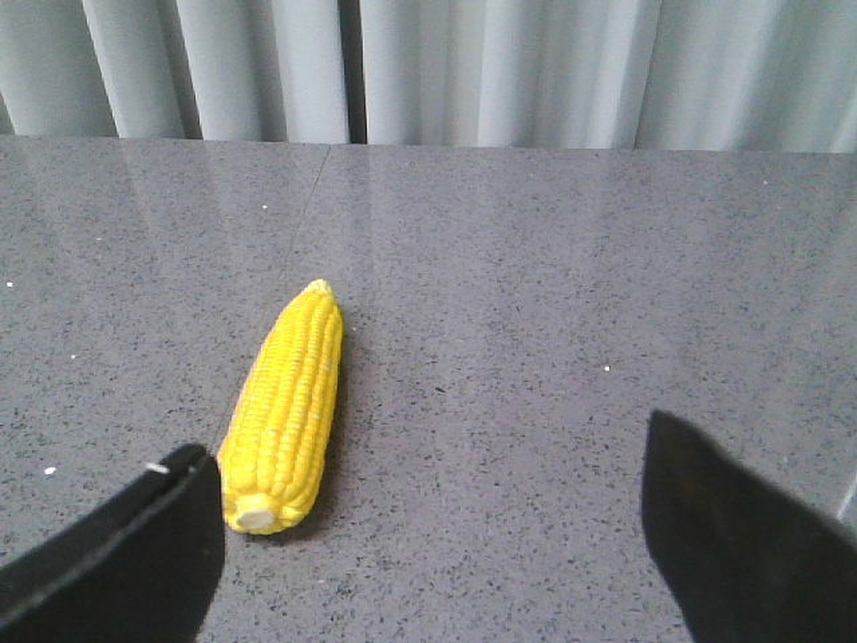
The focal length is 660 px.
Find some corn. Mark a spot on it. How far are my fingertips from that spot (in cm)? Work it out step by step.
Where the fingertips would meet: pixel (441, 487), depth ≈ 11.7 cm
Corn: pixel (275, 442), depth ≈ 29.9 cm
Ahead = object depth − fingertip depth = 29.9 − 11.7 = 18.2 cm
Right of the fingertips ≈ -7.0 cm
Down from the fingertips ≈ 3.0 cm
Straight-line distance = √(ahead² + right² + down²) = √(18.2² + (-7.0)² + 3.0²) = 19.7 cm
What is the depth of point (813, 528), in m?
0.080
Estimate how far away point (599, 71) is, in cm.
64.4
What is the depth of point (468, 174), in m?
0.625
